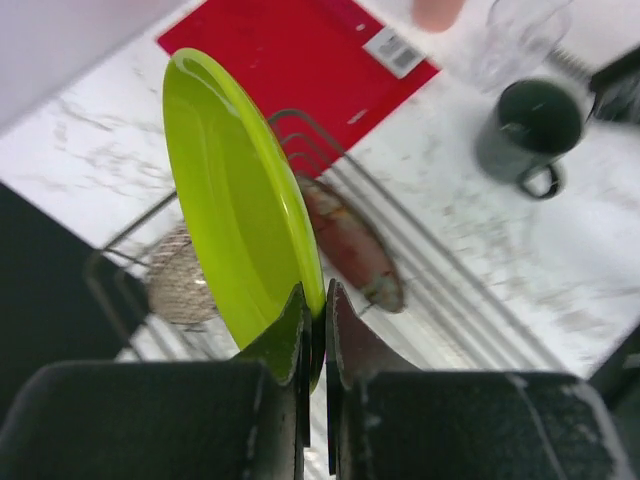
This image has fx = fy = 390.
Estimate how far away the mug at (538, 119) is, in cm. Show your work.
True size ≈ 11.0 cm
Edges: (509, 183), (554, 85)
Size in pixels = √((554 - 509)² + (183 - 85)²) = 108 px
Depth = focal length × true size / size in pixels = 390 × 11.0 / 108 = 39.7 cm
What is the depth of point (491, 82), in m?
0.501
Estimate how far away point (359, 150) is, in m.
0.486
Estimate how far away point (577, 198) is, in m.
0.459
